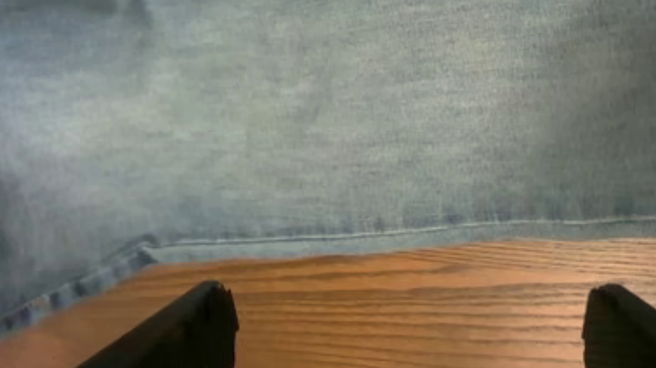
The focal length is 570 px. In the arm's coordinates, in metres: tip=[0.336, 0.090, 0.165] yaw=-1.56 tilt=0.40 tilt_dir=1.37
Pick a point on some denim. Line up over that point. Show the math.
Denim: at (608, 33)
Going straight down, the gripper lands at: (565, 62)
Gap right in the image ≈ 0.016 m
Gap up in the image ≈ 0.015 m
Image right, in the arm's axes = (cos(yaw), sin(yaw)) = (cos(-1.56), sin(-1.56)) = (0.011, -1.000)
Image up, in the arm's axes = (-sin(yaw), cos(yaw)) = (1.000, 0.011)
Move = gap right × image right + gap up × image up = 0.016 × (0.011, -1.000) + 0.015 × (1.000, 0.011) = (0.015, -0.016) m
New position = tip + move = (0.336, 0.090) + (0.015, -0.016) = (0.351, 0.074) m
Distance to move = √(0.015² + (-0.016)²) = 0.022 m
Lined up already (within 0.02 m)? 0.022 ≥ 0.02, so no
